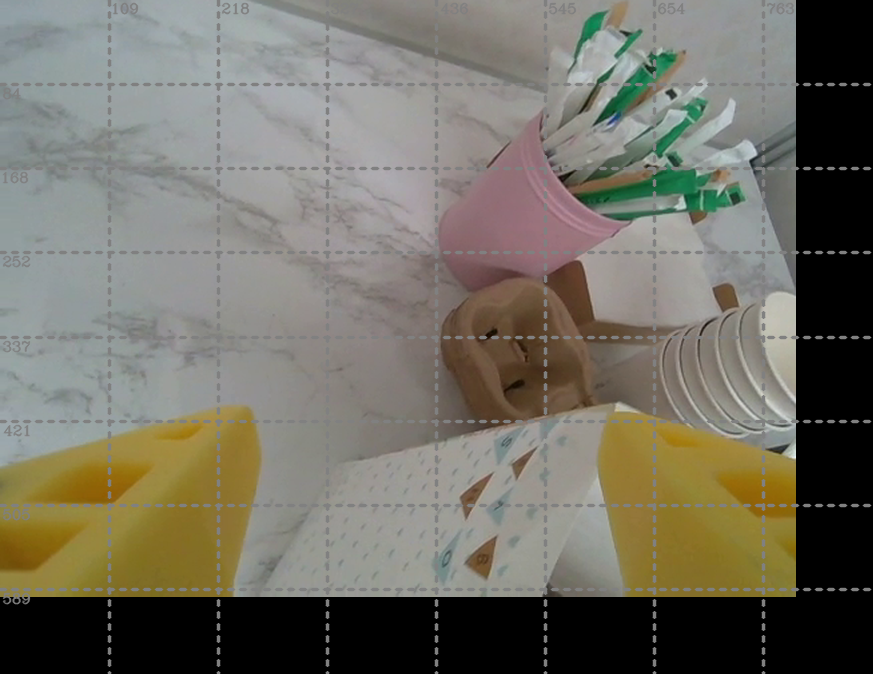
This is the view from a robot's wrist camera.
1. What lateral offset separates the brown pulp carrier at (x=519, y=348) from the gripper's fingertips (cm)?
right by 7.2 centimeters
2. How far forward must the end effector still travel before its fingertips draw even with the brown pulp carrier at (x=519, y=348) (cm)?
28.0 centimeters
